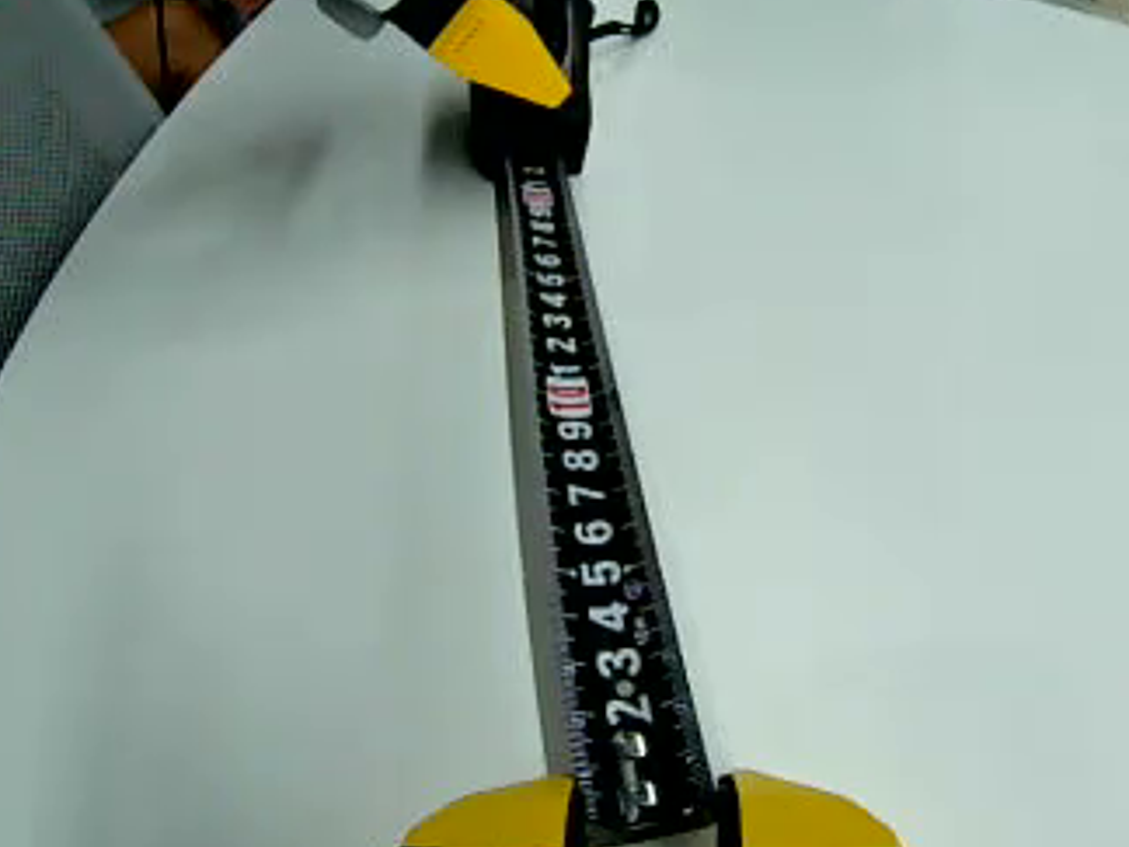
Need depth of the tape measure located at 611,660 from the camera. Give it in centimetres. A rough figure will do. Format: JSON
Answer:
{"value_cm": 13}
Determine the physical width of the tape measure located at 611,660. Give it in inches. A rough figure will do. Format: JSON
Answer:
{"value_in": 1}
